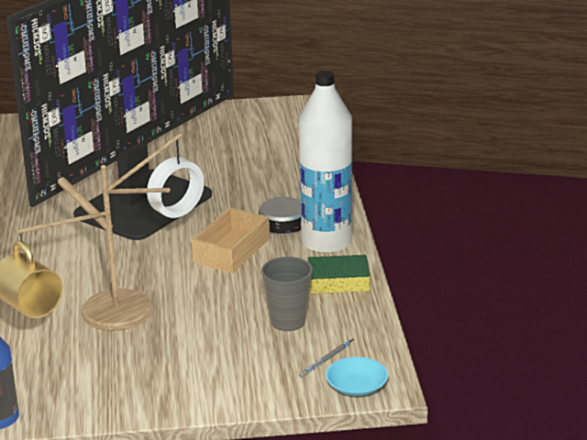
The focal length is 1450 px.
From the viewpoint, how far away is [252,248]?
2465 mm

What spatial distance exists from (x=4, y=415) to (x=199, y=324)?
36.8 cm

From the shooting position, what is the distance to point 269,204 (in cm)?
255.2

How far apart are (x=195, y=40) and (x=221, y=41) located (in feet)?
0.254

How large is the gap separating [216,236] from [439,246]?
1.918 m

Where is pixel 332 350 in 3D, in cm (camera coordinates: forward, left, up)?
(219.9, -5.9, -19.9)

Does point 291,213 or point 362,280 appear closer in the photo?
point 362,280

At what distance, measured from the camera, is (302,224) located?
248.2 centimetres

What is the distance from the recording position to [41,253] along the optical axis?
248.9 cm

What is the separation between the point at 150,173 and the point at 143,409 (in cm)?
72.8

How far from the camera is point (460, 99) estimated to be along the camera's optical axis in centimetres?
464.7

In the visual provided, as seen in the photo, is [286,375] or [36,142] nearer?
[286,375]

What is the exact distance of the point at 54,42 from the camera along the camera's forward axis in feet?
7.607

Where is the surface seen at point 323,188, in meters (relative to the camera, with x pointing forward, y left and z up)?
(2.414, -0.050, 0.053)

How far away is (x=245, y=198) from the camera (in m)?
2.649

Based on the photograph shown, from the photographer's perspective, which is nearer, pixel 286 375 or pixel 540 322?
pixel 286 375

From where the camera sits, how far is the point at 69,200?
265.7cm
